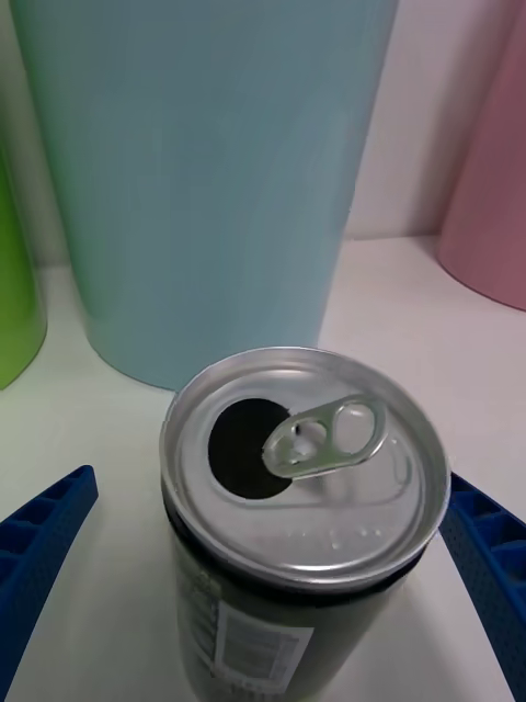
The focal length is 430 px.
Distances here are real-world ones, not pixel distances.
Prompt: What's the spatial distance between pixel (136, 614) and pixel (434, 641)?
Response: 101 millimeters.

Prompt: What depth does the camera see the can near (301, 517) at?
Response: 70 millimeters.

Prompt: Estimate the distance that separates pixel (461, 438) and pixel (462, 31).
Response: 291 millimeters.

